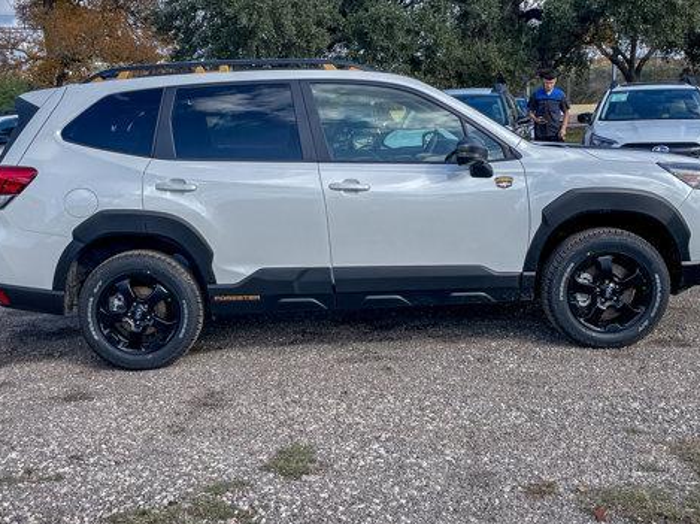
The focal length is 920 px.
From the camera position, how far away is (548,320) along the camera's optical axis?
605 centimetres

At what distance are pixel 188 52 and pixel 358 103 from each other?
18995 millimetres

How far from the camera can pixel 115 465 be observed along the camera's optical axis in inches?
169

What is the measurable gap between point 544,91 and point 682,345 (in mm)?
7113

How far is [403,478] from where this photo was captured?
4074mm

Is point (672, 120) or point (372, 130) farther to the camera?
point (672, 120)

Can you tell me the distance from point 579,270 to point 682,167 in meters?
0.96

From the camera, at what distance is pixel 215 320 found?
6912mm

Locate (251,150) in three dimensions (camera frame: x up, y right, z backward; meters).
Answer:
(0.70, -0.61, -5.70)

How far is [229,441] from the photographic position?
4.56m

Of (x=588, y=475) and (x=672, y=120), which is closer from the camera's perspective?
(x=588, y=475)

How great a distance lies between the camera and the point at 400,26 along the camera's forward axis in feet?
71.9

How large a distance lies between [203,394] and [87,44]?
2630cm

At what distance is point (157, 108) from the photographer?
575 cm

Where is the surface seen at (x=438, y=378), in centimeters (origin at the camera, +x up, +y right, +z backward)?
(-68, 52, -542)

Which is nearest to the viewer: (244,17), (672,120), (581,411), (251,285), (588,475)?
(588,475)

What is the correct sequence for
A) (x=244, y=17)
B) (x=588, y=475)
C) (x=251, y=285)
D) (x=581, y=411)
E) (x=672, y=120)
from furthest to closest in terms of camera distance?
(x=244, y=17)
(x=672, y=120)
(x=251, y=285)
(x=581, y=411)
(x=588, y=475)

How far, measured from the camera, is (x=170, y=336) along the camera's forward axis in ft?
18.7

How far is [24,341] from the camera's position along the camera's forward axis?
6637 millimetres

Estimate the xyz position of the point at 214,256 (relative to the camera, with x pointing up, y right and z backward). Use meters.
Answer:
(0.04, -0.83, -5.61)

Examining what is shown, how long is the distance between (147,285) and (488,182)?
222cm

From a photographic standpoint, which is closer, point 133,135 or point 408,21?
point 133,135

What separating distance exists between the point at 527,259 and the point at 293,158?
1.60 metres
